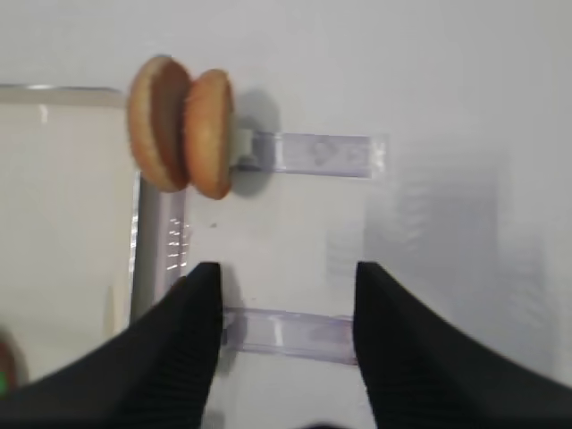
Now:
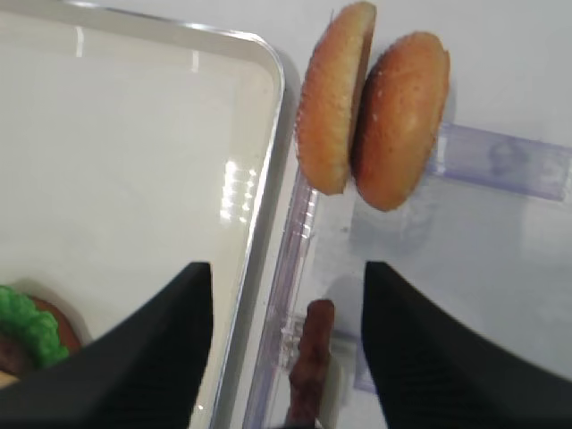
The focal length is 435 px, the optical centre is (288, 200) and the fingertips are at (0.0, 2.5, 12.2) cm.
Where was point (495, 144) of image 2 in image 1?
[314, 142]
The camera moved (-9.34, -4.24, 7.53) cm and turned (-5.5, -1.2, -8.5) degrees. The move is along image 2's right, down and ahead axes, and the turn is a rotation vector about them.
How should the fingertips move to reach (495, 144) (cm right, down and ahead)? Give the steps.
Same point in image 1: (314, 142)
Lens distortion: small
Corrected for the turn = (314, 142) rotated by (5.5, 1.2, 8.5) degrees = (335, 104)
Parallax in x = 335 - 495 = -160 px
Pixels from centre = 335 - 288 = 47 px
Depth = (focal length * move right - pixels from centre * move ahead) / parallax = (435 * (-9.34) - 47 * 7.53) / (-160) = (-4062.9 - 353.91) / (-160) = -4416.81 / (-160) = 27.6 cm
Right of the camera = (x - centre x) * depth / focal length = (495 - 288) * 27.6 / 435 = 13.1 cm
Down from the camera = (y - centre y) * depth / focal length = (144 - 200) * 27.6 / 435 = -3.6 cm
From the fingertips = (right, down, depth) - fingertips = (13.1, -3.6, 27.6) - (0.0, 2.5, 12.2) = (13.1, -6.1, 15.4) cm
Would the fingertips close on that exact spot? no
